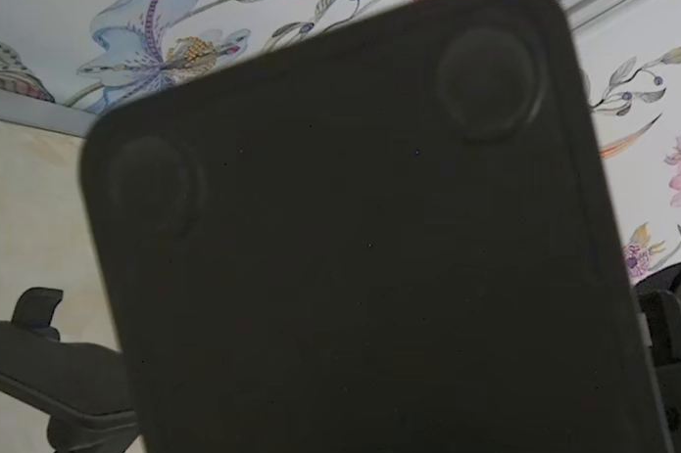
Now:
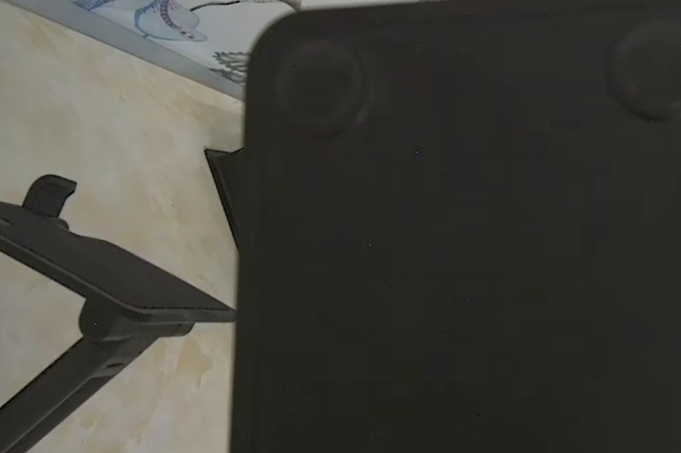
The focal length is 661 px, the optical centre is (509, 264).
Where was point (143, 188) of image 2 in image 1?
hidden
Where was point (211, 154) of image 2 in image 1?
hidden
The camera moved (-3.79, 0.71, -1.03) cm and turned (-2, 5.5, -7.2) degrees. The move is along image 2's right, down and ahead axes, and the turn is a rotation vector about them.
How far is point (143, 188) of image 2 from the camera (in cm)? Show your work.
In image 1: hidden, so can't triangulate
Depth ≈ 44.3 cm
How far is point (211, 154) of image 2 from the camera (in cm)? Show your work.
In image 1: hidden, so can't triangulate
Depth ≈ 54.6 cm
